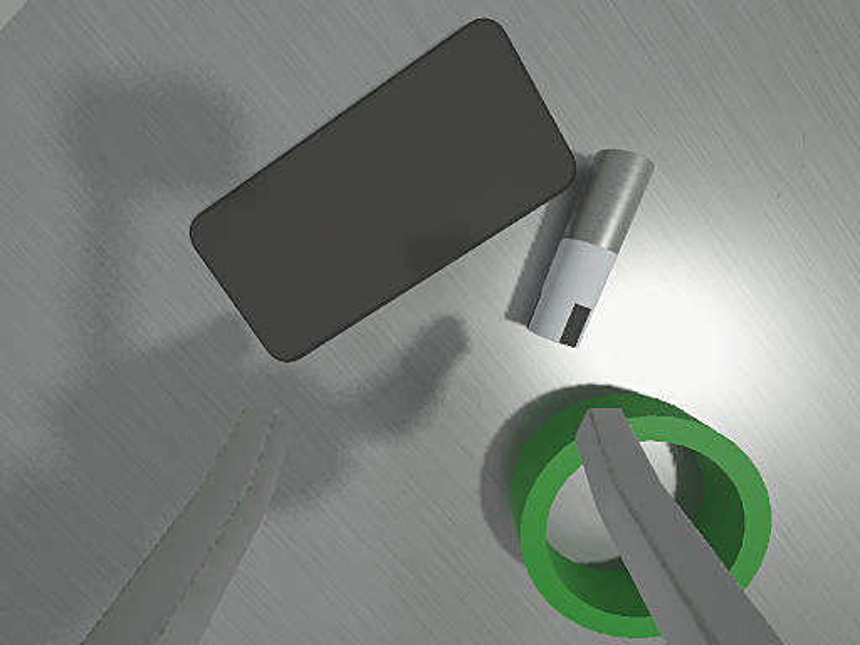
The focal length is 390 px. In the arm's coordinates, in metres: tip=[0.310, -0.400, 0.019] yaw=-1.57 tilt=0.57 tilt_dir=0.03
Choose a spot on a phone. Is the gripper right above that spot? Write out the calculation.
Phone: pixel (387, 194)
Spot straight below the gripper: (434, 362)
Gap right in the image ~ -0.018 m
Gap up in the image ~ 0.069 m
Image right, in the arm's axes = (cos(yaw), sin(yaw)) = (cos(-1.57), sin(-1.57)) = (0.001, -1.000)
Image up, in the arm's axes = (-sin(yaw), cos(yaw)) = (1.000, 0.001)
Move = gap right * image right + gap up * image up = -0.018 * (0.001, -1.000) + 0.069 * (1.000, 0.001) = (0.069, 0.018) m
Target = tip + move = (0.310, -0.400) + (0.069, 0.018) = (0.379, -0.382) m
Distance to move = sqrt(0.069**2 + 0.018**2) = 0.071 m
Lined up (within 0.02 m)? 0.071 >= 0.02, so no
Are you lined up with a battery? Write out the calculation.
Battery: pixel (590, 246)
Spot straight below the gripper: (434, 362)
Gap right in the image ~ 0.055 m
Gap up in the image ~ 0.049 m
Image right, in the arm's axes = (cos(yaw), sin(yaw)) = (cos(-1.57), sin(-1.57)) = (0.001, -1.000)
Image up, in the arm's axes = (-sin(yaw), cos(yaw)) = (1.000, 0.001)
Move = gap right * image right + gap up * image up = 0.055 * (0.001, -1.000) + 0.049 * (1.000, 0.001) = (0.049, -0.055) m
Target = tip + move = (0.310, -0.400) + (0.049, -0.055) = (0.359, -0.455) m
Distance to move = sqrt(0.049**2 + (-0.055)**2) = 0.074 m
Lined up (within 0.02 m)? 0.074 >= 0.02, so no
